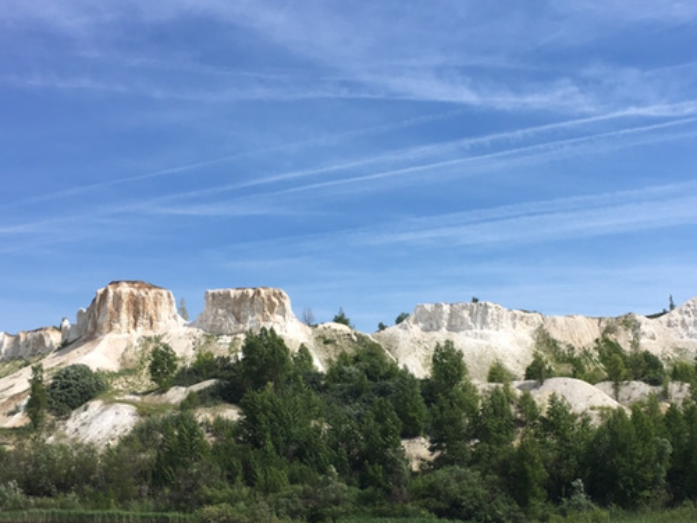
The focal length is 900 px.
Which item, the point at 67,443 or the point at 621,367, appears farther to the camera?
the point at 621,367

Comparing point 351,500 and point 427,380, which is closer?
point 351,500

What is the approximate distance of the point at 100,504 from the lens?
47285 mm

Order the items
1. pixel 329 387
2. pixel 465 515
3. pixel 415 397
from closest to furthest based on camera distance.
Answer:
pixel 465 515 → pixel 415 397 → pixel 329 387

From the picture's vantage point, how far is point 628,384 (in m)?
67.5

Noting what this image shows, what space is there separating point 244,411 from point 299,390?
747 centimetres

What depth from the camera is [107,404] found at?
2546 inches

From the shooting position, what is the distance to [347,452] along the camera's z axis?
52.2 m

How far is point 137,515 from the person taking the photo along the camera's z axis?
149 ft

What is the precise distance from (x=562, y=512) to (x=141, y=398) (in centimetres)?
3693

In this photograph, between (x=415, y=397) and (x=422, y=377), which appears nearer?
(x=415, y=397)

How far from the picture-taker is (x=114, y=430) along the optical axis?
197 feet

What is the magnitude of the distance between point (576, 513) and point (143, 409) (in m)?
32.7

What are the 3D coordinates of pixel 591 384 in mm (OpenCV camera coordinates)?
(18901, 9574, 68692)

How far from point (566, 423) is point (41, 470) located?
29.7 meters

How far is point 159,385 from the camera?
72.1 m

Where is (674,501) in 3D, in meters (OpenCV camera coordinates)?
(17.04, 12.56, 45.73)

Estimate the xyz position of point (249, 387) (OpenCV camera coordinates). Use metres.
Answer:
(-7.19, 9.22, 65.51)

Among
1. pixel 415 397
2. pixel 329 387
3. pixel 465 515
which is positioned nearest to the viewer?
pixel 465 515

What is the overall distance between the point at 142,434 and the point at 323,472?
12.0 m

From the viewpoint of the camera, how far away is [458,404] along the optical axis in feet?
183

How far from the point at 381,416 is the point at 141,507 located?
50.5ft

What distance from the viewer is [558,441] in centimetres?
4924
